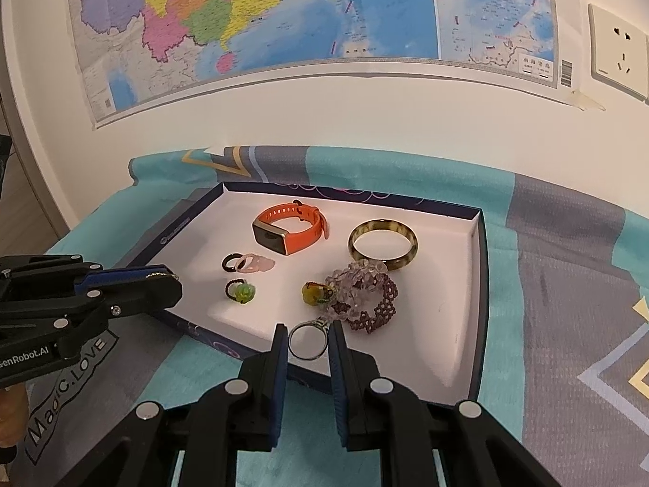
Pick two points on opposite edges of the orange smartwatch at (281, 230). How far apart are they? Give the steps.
Physical size ≈ 6.7 cm
Endpoints: (256, 241), (321, 213)
Size in the image = sqrt((321 - 256)^2 + (241 - 213)^2) = 71 px
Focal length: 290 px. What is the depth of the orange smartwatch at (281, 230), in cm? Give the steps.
Distance = focal length * physical size / size in the image = 290 * 6.7 / 71 = 27.4 cm
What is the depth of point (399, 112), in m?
0.283
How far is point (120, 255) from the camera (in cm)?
31.7
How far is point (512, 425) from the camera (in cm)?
12.0
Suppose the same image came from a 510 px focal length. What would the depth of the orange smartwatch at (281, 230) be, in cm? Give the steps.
Distance = focal length * physical size / size in the image = 510 * 6.7 / 71 = 48.1 cm
